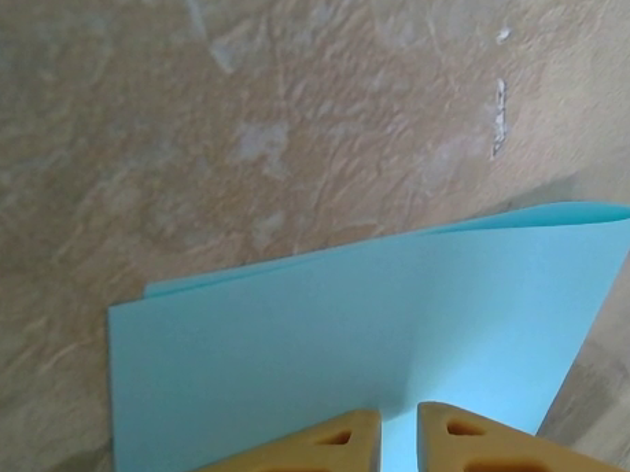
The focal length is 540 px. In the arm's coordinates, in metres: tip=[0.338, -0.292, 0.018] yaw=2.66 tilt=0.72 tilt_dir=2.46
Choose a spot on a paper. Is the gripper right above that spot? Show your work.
Paper: at (367, 317)
Where the gripper would land: (390, 424)
Error right in the picture: about -0.005 m
Error up in the picture: about 0.028 m
Picture right, in the arm's axes = (cos(yaw), sin(yaw)) = (cos(2.66), sin(2.66)) = (-0.886, 0.463)
Picture up, in the arm's axes = (-sin(yaw), cos(yaw)) = (-0.463, -0.886)
Move = error right * picture right + error up * picture up = -0.005 * (-0.886, 0.463) + 0.028 * (-0.463, -0.886) = (-0.009, -0.027) m
New position = tip + move = (0.338, -0.292) + (-0.009, -0.027) = (0.329, -0.319) m
Distance to move = sqrt((-0.009)^2 + (-0.027)^2) = 0.028 m
Lined up (within 0.02 m)? 0.028 >= 0.02, so no
